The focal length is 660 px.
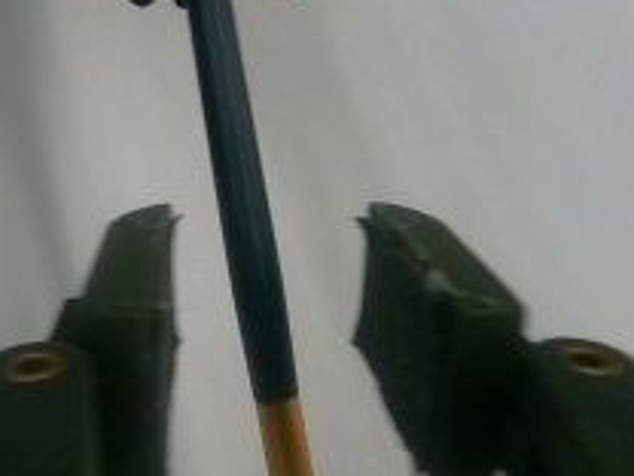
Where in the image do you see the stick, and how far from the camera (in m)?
(245,221), 0.087 m

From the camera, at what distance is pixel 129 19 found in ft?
0.740

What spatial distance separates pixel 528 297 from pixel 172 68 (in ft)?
0.447

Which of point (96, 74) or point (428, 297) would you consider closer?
point (428, 297)

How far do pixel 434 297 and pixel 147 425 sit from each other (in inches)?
1.47

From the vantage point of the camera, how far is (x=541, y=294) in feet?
0.717

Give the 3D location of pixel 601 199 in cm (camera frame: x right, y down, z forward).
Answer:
(9.8, -1.3, 24.7)

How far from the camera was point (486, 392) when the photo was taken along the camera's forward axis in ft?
0.267

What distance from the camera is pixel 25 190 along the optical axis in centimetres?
18.3

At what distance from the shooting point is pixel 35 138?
0.631 ft

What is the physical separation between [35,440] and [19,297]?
12.0 centimetres

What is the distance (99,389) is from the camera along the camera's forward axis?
0.075 m

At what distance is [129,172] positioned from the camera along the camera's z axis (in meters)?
0.196

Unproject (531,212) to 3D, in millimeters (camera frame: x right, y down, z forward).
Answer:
(71, -8, 235)

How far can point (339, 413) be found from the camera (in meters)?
0.179

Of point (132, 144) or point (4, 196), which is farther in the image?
point (132, 144)

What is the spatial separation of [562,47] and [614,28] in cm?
3.2

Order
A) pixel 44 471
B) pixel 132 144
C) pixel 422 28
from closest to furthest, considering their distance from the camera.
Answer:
pixel 44 471 → pixel 132 144 → pixel 422 28
